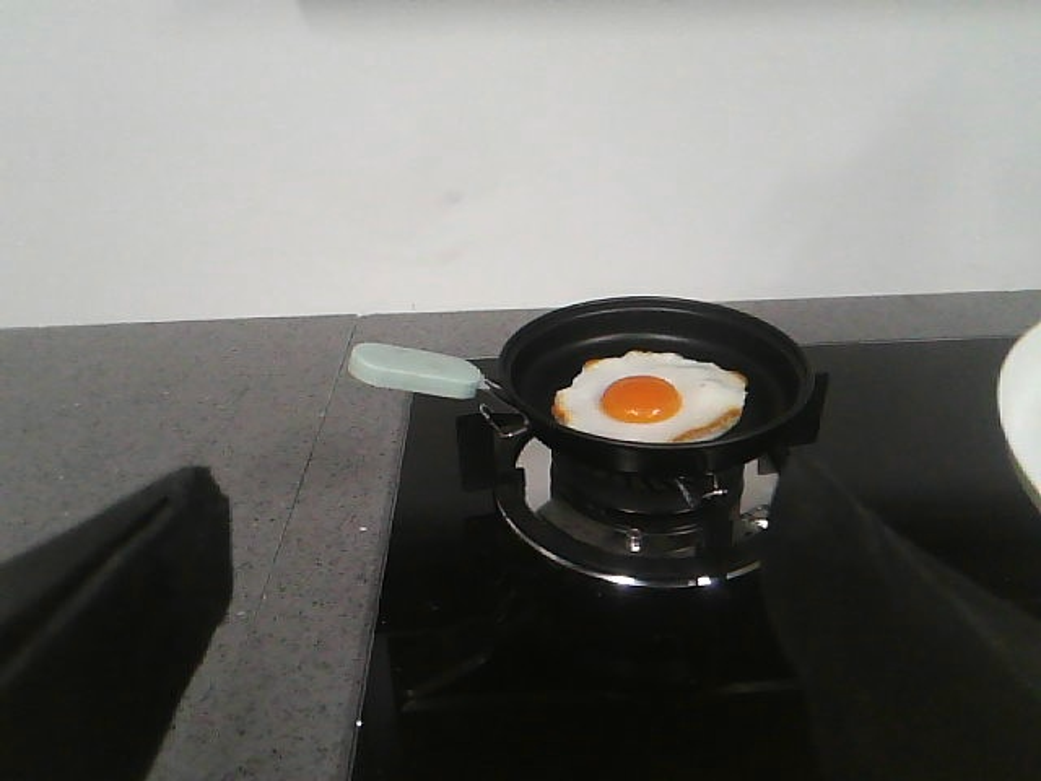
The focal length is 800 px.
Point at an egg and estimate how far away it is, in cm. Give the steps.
Position in the image: (635, 397)
Edges: (561, 390), (744, 404)
Size in pixels = √((744 - 561)² + (404 - 390)²) = 184 px
Physical size ≈ 9.8 cm
Distance from the camera = focal length · physical size / size in pixels = 800 · 9.8 / 184 = 42.6 cm
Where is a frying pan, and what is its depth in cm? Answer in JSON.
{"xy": [544, 357], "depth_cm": 48.1}
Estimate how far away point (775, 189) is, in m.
0.679
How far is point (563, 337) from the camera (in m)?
0.493
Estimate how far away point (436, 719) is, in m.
0.337
